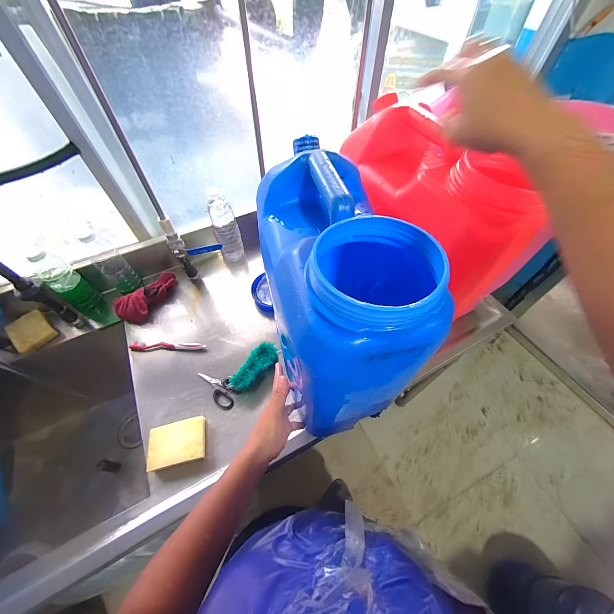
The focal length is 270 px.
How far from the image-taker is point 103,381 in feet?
2.804

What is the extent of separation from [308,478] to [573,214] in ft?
4.293

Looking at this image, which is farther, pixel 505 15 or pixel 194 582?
pixel 505 15

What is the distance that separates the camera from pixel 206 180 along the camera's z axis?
2.443 feet

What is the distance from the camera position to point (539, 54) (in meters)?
0.899

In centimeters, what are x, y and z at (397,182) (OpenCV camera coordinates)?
(14.9, -20.6, 44.2)

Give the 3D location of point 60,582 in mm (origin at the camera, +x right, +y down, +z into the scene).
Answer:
(-385, 431, 419)

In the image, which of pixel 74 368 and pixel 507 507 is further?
pixel 507 507

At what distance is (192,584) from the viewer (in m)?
0.306

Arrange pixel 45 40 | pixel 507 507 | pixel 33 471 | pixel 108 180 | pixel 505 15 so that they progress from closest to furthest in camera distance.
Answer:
pixel 45 40 → pixel 108 180 → pixel 505 15 → pixel 33 471 → pixel 507 507

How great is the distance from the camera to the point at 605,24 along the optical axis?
35.36 inches

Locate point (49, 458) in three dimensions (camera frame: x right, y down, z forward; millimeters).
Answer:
(-787, 463, 818)

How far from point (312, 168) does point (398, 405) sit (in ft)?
4.173

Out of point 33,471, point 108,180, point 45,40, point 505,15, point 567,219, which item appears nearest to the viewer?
point 567,219

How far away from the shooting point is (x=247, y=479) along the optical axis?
0.368m

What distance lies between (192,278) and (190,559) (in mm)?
606

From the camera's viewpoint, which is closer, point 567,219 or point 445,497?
point 567,219

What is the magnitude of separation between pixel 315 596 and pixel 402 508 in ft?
3.870

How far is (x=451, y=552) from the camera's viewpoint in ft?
3.470

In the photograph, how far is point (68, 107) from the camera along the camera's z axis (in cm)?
52.0

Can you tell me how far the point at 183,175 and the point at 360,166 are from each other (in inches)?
19.66

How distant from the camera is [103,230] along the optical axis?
751mm

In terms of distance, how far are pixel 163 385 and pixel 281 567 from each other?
445 millimetres
